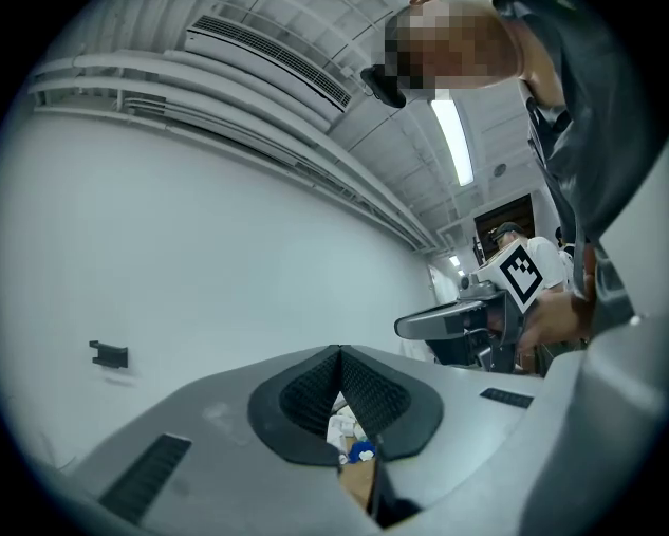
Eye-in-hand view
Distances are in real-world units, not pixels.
**what is distance between the point at column 279, row 280 and the point at column 276, row 298
A rough figure will do. Reply in plain English.**
Somewhere around 118 millimeters.

**Depth estimate for the point at column 341, row 305, please. A rough figure will do. Reply in plain English.**
About 1279 millimeters.

**Distance of the point at column 333, row 235 from the lens? A rough figure will do. Reply in plain English.**
The depth is 1485 millimeters.

